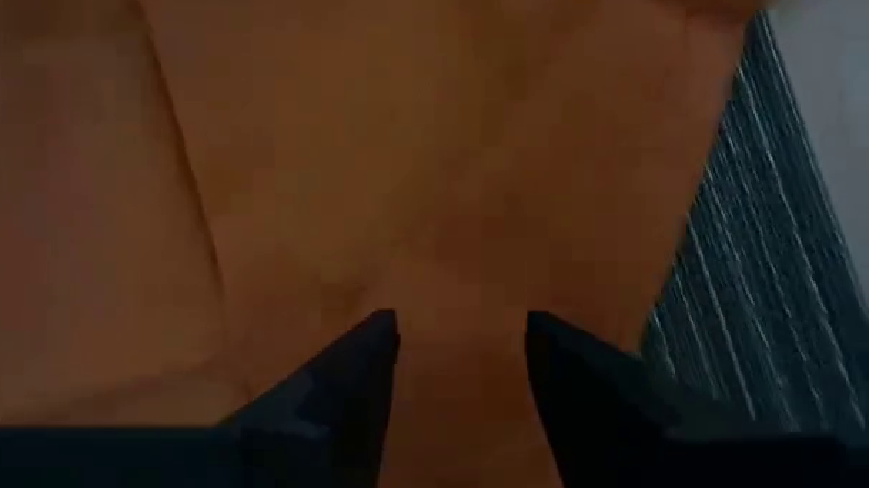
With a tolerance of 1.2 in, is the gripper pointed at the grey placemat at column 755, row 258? nope
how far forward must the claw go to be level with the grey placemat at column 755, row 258 About 1.3 cm, forward only.
